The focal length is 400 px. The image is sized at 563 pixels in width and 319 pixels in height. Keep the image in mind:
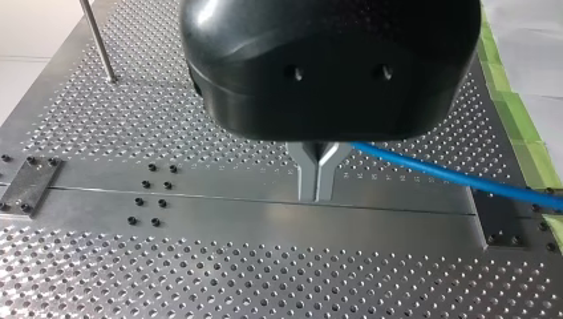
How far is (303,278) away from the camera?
473 millimetres

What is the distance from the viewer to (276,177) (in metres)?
0.571

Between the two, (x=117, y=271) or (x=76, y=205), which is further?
(x=76, y=205)

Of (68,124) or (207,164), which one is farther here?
(68,124)

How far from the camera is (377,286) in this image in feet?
1.548

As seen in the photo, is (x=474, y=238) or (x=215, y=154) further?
(x=215, y=154)

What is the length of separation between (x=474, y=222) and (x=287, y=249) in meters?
0.249

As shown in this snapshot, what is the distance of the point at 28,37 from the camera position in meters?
1.752

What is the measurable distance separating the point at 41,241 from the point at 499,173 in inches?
24.45

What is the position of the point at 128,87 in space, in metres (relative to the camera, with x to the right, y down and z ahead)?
(-0.270, -0.145, 0.692)

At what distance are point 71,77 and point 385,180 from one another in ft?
1.837

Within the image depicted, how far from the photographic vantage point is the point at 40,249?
48.9cm

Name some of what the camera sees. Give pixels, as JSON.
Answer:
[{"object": "blue cable", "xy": [450, 176]}]

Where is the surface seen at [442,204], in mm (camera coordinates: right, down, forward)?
(212, 43, 548)

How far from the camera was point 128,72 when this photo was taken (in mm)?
718

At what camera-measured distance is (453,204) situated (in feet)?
1.798

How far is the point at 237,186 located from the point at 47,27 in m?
1.615

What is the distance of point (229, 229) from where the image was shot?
51.4 centimetres
